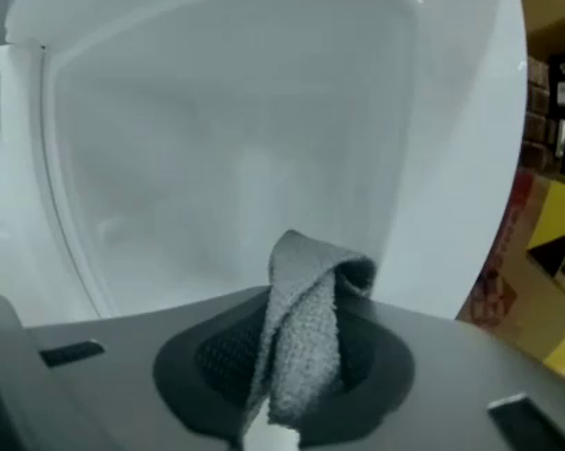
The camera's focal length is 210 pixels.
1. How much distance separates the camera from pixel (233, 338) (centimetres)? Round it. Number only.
8
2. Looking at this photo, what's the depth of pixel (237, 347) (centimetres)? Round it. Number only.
8
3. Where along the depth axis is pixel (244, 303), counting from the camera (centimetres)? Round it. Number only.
9
